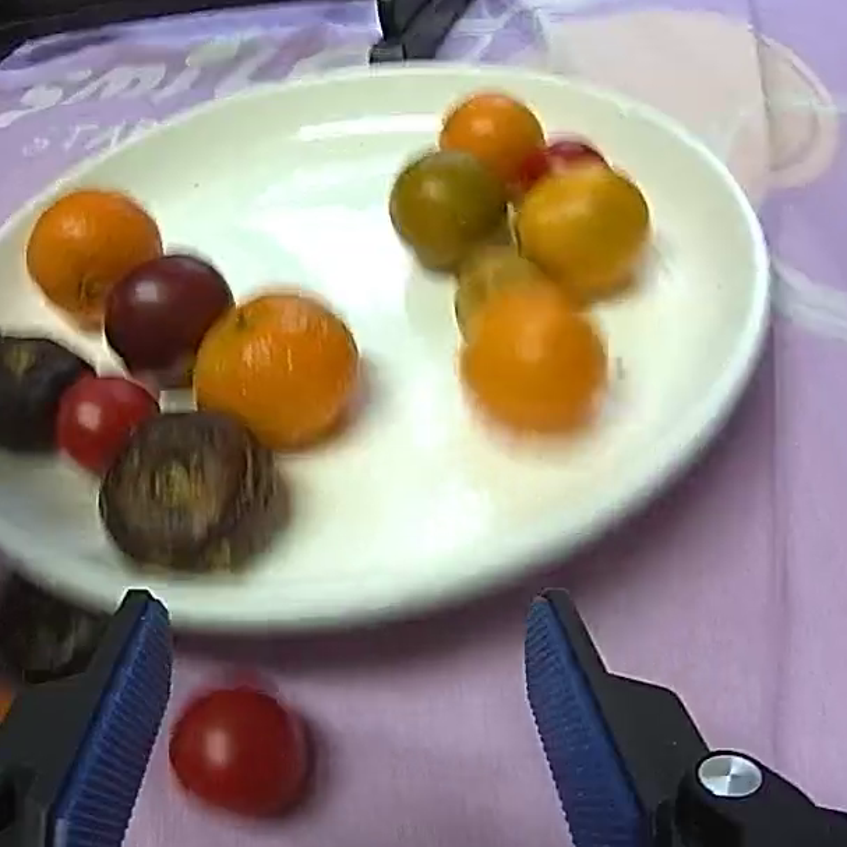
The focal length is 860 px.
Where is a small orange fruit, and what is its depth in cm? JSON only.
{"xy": [279, 364], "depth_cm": 21.4}
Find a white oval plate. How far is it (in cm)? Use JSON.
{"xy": [419, 510], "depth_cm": 21.0}
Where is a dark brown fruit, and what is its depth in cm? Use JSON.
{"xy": [194, 490], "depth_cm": 19.1}
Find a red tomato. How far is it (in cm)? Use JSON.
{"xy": [233, 748], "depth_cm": 16.1}
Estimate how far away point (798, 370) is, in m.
0.215
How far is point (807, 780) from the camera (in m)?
0.146
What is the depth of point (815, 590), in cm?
17.5
